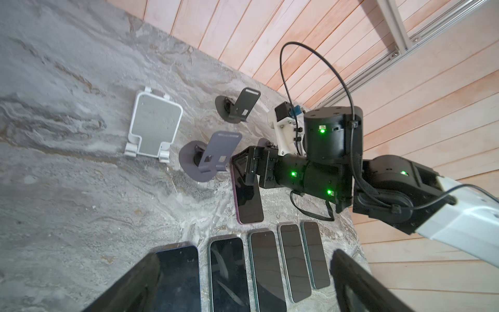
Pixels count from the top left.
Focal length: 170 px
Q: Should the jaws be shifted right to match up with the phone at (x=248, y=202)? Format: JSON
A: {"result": true}
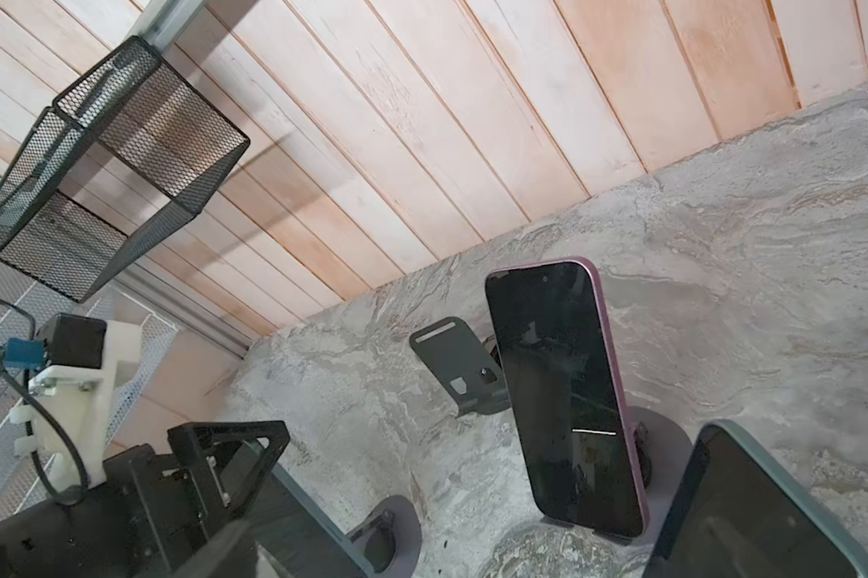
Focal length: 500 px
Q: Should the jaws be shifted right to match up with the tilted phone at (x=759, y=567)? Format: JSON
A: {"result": true}
